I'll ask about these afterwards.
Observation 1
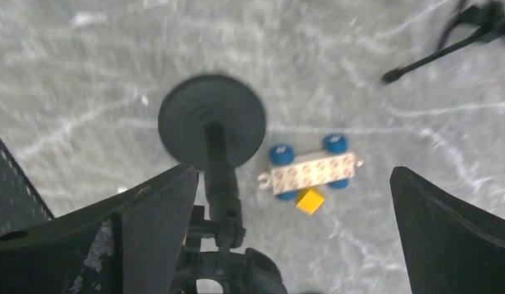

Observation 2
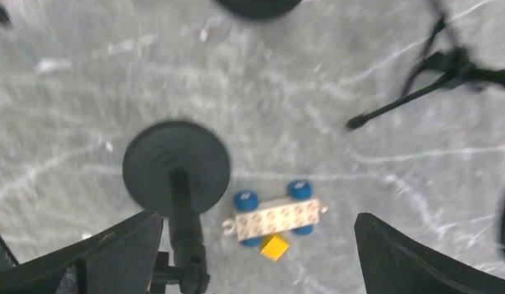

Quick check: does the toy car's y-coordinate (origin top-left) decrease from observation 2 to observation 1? Yes.
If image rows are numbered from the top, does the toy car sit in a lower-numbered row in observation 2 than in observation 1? No.
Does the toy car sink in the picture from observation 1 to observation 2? Yes.
